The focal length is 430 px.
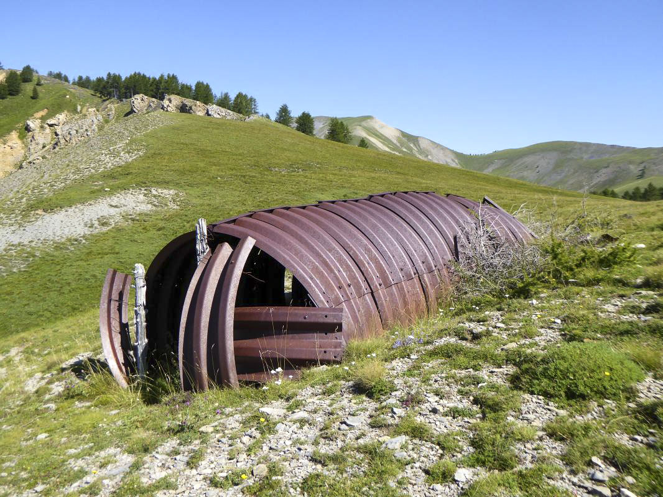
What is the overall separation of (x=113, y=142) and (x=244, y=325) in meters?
52.2

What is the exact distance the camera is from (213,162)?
47.2 meters

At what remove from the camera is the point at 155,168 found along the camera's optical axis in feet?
139

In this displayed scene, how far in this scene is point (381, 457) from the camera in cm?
404

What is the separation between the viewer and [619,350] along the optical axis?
505cm

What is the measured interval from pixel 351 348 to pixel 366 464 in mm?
2570

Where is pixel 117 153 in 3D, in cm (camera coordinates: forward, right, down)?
(4700, -2354, -1049)

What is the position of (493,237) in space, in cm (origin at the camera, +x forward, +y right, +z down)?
(1048, 397, -28)

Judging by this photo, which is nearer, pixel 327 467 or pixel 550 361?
pixel 327 467

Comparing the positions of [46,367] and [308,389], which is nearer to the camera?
[308,389]

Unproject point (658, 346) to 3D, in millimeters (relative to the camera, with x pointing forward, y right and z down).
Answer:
(4988, 3818, 1149)

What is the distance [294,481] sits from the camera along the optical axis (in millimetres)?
3887

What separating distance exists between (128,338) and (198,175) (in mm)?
35833

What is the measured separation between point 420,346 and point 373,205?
4.48 metres

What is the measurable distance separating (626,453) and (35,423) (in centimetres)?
809

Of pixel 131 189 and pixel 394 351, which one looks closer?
pixel 394 351

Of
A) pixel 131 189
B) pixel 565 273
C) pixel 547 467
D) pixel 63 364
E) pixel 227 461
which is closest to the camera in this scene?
pixel 547 467

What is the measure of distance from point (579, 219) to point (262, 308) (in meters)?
10.0

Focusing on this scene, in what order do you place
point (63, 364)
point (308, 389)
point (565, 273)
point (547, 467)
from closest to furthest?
point (547, 467) < point (308, 389) < point (565, 273) < point (63, 364)

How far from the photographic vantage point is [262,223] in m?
7.55

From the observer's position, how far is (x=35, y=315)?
17.7 m

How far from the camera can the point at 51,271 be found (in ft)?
72.8

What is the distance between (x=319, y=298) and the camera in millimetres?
6637
